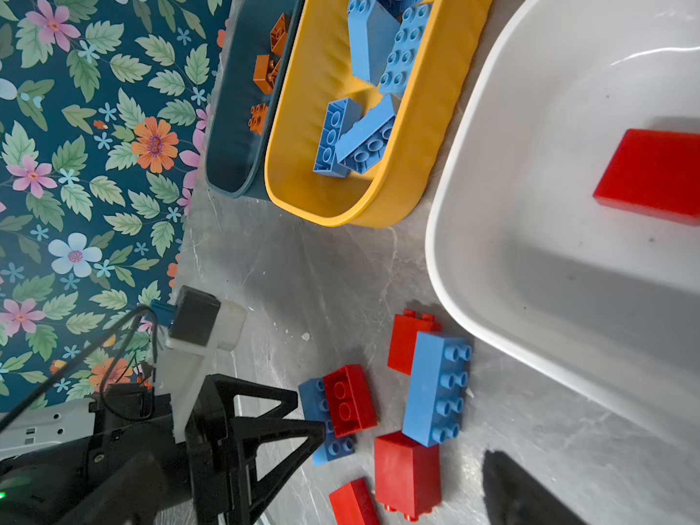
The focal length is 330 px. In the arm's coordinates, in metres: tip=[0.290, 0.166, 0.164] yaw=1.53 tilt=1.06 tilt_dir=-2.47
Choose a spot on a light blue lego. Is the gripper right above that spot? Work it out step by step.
Light blue lego: pixel (441, 353)
Going straight down, the gripper lands at: (513, 425)
Offset right in the picture ≈ -0.025 m
Offset up in the picture ≈ 0.038 m
Picture right, in the arm's axes = (cos(yaw), sin(yaw)) = (cos(1.53), sin(1.53)) = (0.041, 0.999)
Picture up, in the arm's axes = (-sin(yaw), cos(yaw)) = (-0.999, 0.041)
Move = offset right × picture right + offset up × picture up = -0.025 × (0.041, 0.999) + 0.038 × (-0.999, 0.041) = (-0.039, -0.023) m
Target = tip + move = (0.290, 0.166) + (-0.039, -0.023) = (0.251, 0.143) m
Length of the move = √((-0.039)² + (-0.023)²) = 0.045 m
Lined up (within 0.02 m)? 0.045 ≥ 0.02, so no
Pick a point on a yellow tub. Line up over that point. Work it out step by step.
Yellow tub: pixel (373, 199)
Going straight down, the gripper lands at: (513, 425)
Offset right in the picture ≈ -0.046 m
Offset up in the picture ≈ 0.132 m
Picture right, in the arm's axes = (cos(yaw), sin(yaw)) = (cos(1.53), sin(1.53)) = (0.041, 0.999)
Picture up, in the arm's axes = (-sin(yaw), cos(yaw)) = (-0.999, 0.041)
Move = offset right × picture right + offset up × picture up = -0.046 × (0.041, 0.999) + 0.132 × (-0.999, 0.041) = (-0.134, -0.041) m
Target = tip + move = (0.290, 0.166) + (-0.134, -0.041) = (0.156, 0.125) m
Length of the move = √((-0.134)² + (-0.041)²) = 0.140 m
Already lined up (within 0.02 m)? 0.140 ≥ 0.02, so no
